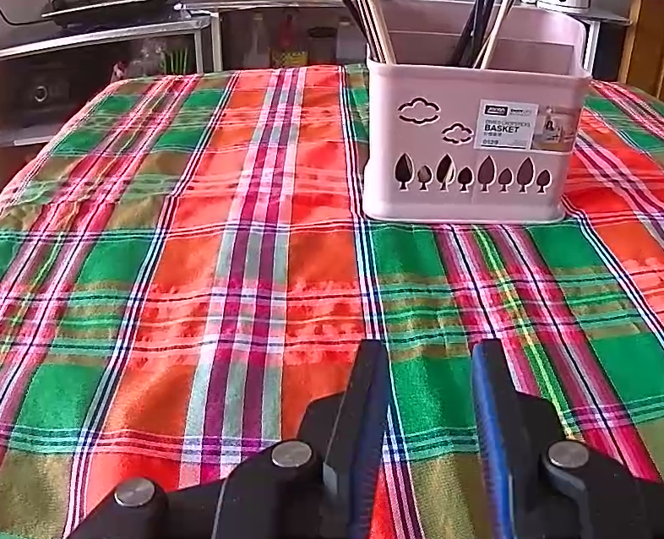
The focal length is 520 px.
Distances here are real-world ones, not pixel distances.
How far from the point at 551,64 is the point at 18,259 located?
0.404m

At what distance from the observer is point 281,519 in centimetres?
7.1

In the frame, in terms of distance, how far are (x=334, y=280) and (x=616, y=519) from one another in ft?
0.820

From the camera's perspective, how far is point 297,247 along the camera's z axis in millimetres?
327

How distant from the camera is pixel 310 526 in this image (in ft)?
0.237

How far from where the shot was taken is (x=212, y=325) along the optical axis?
0.272 metres

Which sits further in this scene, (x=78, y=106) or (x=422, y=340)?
(x=78, y=106)

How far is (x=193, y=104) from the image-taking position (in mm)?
553

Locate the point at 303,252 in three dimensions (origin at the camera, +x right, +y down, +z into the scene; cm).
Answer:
(-1.8, -1.1, 32.4)

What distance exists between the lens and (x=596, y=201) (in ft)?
1.181

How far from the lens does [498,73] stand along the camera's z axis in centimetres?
28.8

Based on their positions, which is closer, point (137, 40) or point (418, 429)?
point (418, 429)

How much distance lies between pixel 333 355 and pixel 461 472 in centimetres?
8.8

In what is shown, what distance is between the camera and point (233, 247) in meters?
0.327

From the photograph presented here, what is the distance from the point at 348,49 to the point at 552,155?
51.98 inches

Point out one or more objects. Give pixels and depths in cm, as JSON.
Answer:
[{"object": "pink plastic utensil basket", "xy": [408, 154], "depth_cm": 33.2}, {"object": "red-green plaid cloth", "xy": [145, 307], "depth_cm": 28.6}, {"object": "steel counter", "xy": [273, 2], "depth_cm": 111.4}]

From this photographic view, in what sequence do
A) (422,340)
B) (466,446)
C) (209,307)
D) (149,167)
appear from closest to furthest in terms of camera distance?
(466,446)
(422,340)
(209,307)
(149,167)

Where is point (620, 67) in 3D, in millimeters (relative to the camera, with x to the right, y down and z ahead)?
(830, -591, 1265)
